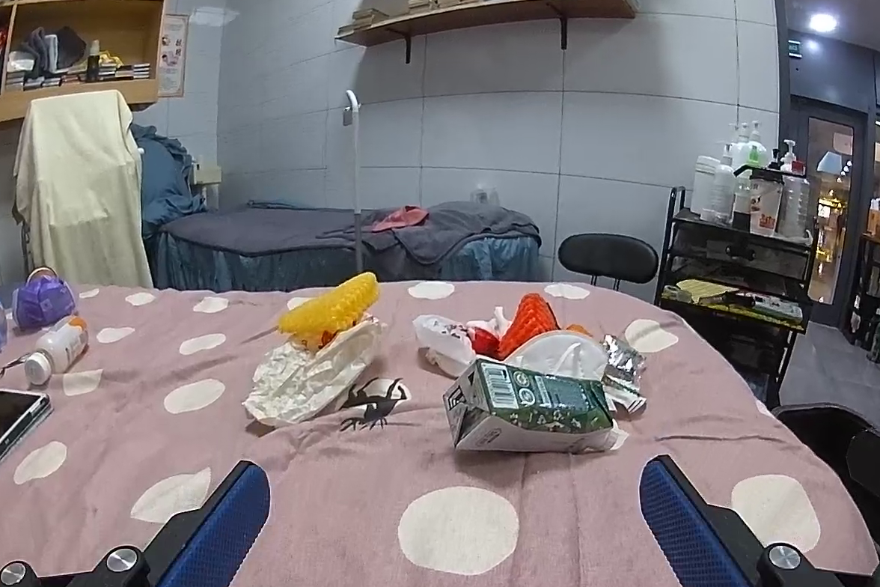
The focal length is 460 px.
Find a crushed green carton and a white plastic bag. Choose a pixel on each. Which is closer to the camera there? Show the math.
Crushed green carton: at (526, 415), depth ≈ 28.1 cm
White plastic bag: at (447, 339), depth ≈ 43.8 cm
Comparison: 28.1 < 43.8
Closer to the camera: crushed green carton
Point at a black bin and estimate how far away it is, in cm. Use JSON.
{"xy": [822, 430], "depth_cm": 46.2}
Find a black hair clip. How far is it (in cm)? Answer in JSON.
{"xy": [374, 403], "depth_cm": 36.7}
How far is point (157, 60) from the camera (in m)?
1.379
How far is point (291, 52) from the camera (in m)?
2.050
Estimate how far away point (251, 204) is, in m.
2.417
